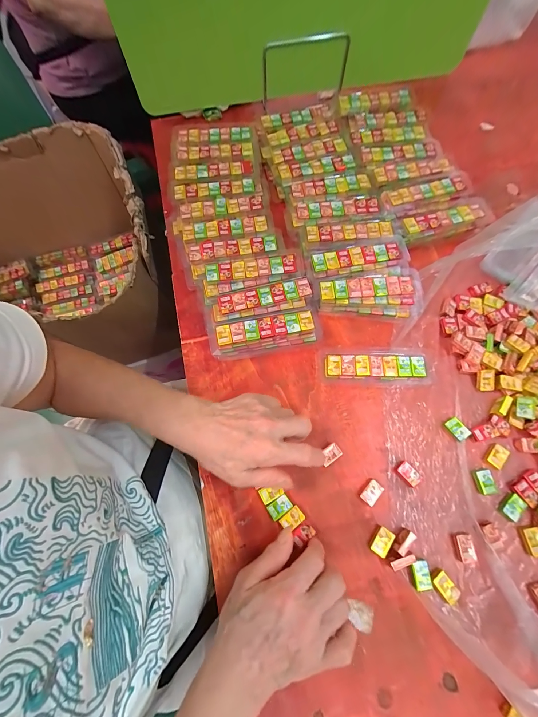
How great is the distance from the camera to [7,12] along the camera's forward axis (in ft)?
2.605

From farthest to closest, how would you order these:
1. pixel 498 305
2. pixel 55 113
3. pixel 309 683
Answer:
pixel 55 113 → pixel 498 305 → pixel 309 683

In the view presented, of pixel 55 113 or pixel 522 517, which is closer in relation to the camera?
pixel 522 517

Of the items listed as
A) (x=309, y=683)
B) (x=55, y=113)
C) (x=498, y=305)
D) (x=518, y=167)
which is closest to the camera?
(x=309, y=683)

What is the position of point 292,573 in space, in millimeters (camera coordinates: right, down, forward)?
(20, 186, 251)

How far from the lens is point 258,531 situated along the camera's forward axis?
0.311 metres

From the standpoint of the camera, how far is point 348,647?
0.781ft

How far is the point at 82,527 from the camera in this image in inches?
8.29

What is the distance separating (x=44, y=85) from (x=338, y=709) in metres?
1.581

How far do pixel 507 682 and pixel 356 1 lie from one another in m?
0.832

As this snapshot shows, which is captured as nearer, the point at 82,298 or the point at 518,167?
the point at 518,167

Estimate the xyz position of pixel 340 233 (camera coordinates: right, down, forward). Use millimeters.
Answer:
(101, -177, 409)

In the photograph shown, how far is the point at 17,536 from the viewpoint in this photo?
17.7cm

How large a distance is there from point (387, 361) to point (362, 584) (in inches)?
9.49

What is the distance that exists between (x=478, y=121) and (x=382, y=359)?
0.538 meters

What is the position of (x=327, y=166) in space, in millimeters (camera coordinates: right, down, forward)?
(91, -301, 453)

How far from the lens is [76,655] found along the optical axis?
0.187m

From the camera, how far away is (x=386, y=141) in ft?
1.554

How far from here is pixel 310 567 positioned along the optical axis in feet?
0.839

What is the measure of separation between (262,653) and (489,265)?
52.5cm

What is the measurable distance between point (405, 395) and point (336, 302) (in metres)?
0.146

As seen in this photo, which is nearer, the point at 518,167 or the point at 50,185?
the point at 518,167

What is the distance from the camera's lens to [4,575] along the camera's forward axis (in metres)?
0.170
